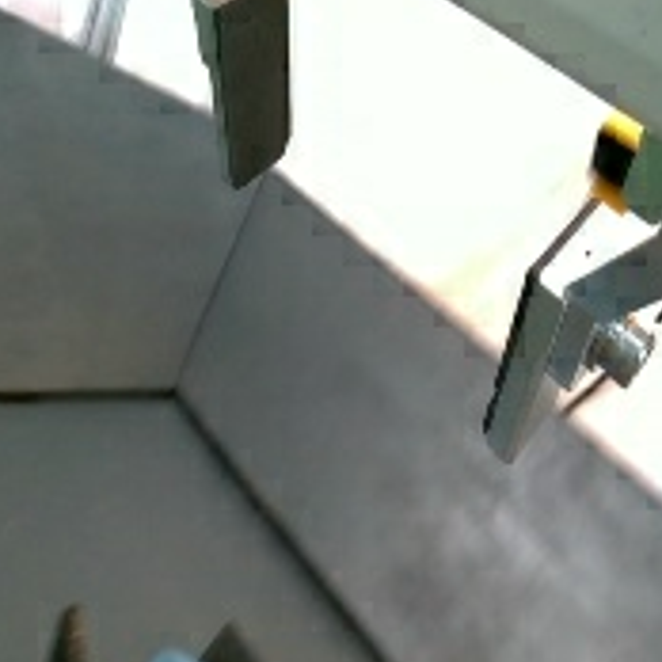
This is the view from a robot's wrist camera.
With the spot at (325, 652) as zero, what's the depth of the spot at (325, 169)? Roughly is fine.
35 cm
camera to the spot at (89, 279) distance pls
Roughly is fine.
45 cm
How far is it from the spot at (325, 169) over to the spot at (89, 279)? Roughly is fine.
34 cm
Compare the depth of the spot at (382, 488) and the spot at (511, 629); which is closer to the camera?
the spot at (511, 629)
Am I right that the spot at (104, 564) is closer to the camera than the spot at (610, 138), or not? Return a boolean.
true
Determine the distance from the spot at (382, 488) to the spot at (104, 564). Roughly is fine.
20 cm
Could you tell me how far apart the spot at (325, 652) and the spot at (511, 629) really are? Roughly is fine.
12 cm
